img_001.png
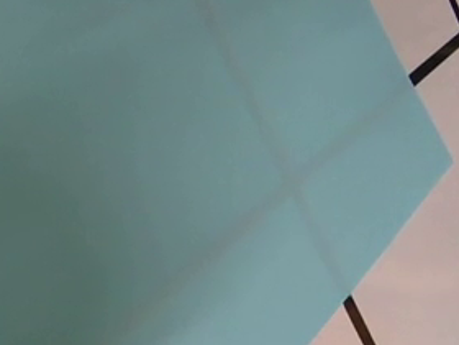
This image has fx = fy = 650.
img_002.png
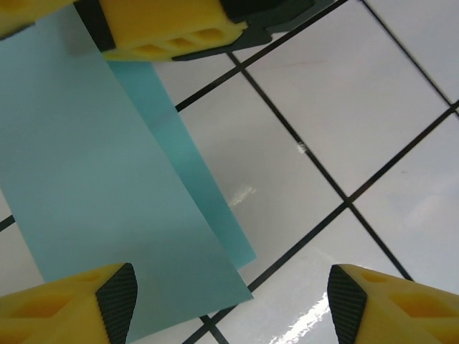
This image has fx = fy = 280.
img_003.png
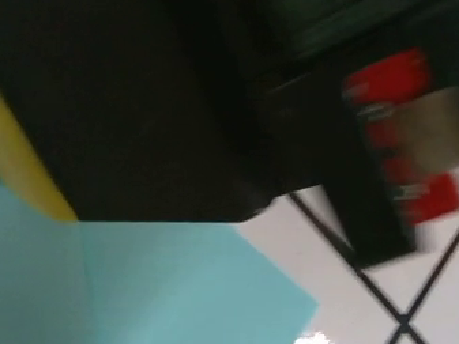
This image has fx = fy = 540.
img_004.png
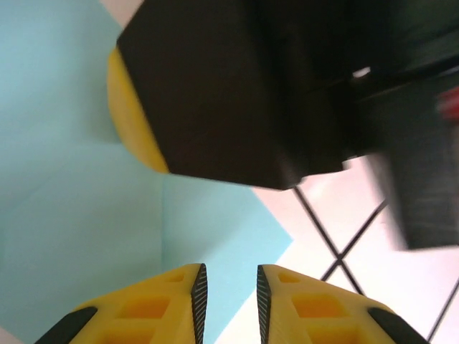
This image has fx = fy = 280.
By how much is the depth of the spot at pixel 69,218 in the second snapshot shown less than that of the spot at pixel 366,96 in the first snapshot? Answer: 4.5 centimetres
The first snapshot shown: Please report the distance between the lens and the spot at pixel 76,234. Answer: 12.2 centimetres
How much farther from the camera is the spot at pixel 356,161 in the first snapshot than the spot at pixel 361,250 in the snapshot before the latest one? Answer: 11.7 centimetres
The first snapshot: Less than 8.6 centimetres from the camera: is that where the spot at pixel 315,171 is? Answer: no
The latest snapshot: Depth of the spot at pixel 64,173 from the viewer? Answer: 9.9 centimetres
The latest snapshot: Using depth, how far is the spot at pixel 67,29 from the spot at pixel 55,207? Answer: 6.4 centimetres
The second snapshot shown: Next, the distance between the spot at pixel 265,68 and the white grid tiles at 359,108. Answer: 6.2 centimetres
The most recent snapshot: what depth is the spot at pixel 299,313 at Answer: 6.9 centimetres
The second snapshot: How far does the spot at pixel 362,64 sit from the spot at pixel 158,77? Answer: 12.7 centimetres
